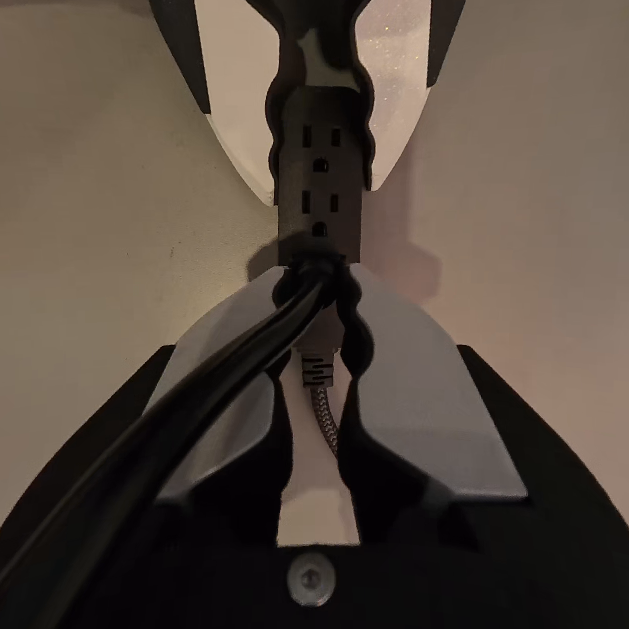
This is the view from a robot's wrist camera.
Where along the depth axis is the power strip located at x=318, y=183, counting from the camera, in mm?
Roughly 180 mm.
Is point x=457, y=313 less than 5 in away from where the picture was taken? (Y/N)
N.
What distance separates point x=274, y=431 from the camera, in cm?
Roughly 7.5 cm.
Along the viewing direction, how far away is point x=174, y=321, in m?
Roughly 0.211 m.
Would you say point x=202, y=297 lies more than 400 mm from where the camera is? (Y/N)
N.
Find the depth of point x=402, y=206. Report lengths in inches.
Roughly 8.1 in.
